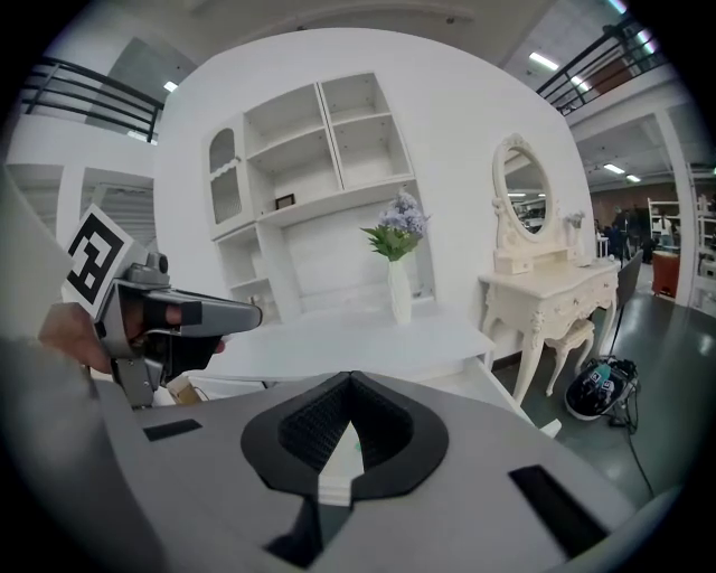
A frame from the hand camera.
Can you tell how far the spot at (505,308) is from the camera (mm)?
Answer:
roughly 699 millimetres
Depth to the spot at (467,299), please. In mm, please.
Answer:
roughly 895 millimetres
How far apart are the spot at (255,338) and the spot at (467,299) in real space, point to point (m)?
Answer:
roughly 1.141 metres
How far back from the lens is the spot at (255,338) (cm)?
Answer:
roughly 68.0 centimetres
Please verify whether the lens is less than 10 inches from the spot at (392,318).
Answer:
nope
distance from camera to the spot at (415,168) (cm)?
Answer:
roughly 56.7 centimetres
